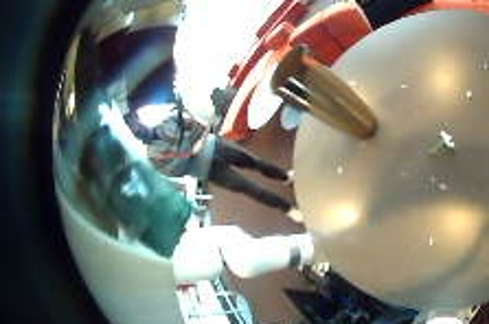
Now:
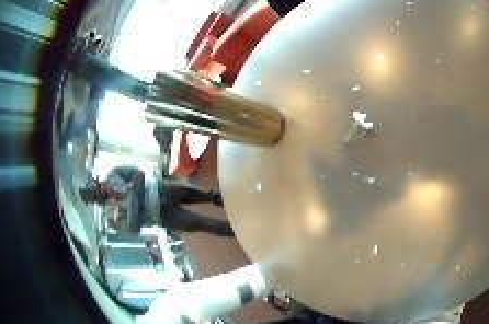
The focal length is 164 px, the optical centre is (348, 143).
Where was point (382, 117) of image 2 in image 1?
[460, 141]
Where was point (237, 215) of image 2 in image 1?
[308, 189]
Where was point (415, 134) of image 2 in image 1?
[483, 161]
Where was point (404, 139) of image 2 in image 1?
[474, 162]
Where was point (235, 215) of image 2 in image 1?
[304, 189]
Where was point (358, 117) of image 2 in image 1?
[444, 136]
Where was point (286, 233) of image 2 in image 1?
[353, 213]
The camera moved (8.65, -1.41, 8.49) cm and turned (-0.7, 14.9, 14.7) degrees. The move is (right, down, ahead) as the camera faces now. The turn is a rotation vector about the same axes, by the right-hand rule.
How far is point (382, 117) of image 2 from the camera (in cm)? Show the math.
Match in image 1: (460, 141)
Lens distortion: too large to triangulate
Estimated depth ≈ 27.3 cm
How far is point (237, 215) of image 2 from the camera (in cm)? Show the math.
Match in image 1: (308, 189)
Lens distortion: too large to triangulate
Estimated depth ≈ 39.1 cm
